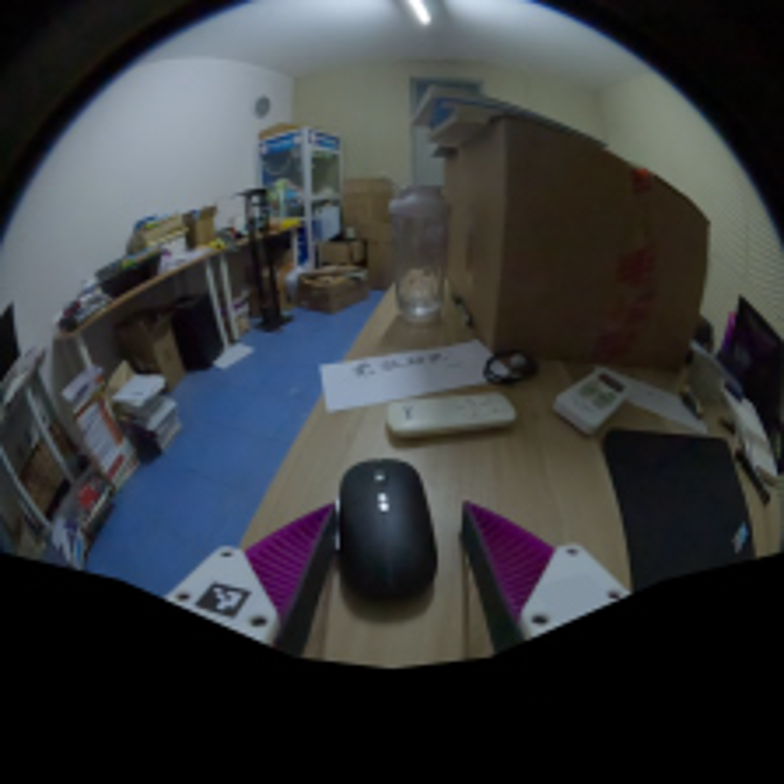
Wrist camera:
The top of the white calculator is 0.7 inches above the table.
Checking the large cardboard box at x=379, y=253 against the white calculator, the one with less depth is the white calculator.
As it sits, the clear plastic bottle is 7.8 inches tall.
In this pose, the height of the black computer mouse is 1.6 inches.
